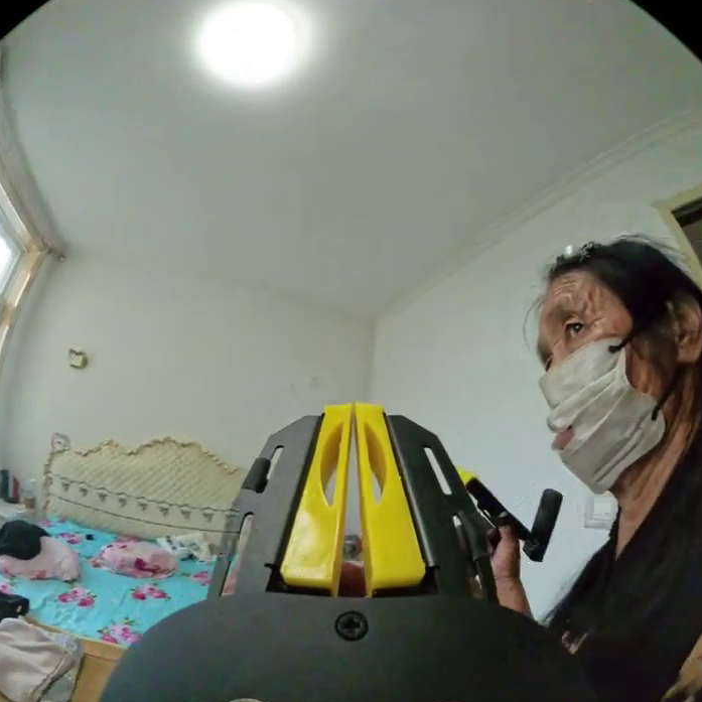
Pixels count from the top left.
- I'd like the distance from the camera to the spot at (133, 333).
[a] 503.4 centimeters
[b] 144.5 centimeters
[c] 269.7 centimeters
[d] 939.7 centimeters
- [c]
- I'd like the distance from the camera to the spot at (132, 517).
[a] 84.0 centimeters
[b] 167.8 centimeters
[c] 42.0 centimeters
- [b]
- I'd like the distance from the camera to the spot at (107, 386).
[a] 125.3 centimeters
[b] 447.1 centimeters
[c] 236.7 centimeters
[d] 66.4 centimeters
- [c]
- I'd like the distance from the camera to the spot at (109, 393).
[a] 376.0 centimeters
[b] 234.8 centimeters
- [b]
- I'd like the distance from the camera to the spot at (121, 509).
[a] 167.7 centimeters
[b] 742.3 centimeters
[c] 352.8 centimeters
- [a]
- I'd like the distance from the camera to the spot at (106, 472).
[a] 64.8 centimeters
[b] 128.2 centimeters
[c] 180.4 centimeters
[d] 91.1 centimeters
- [c]
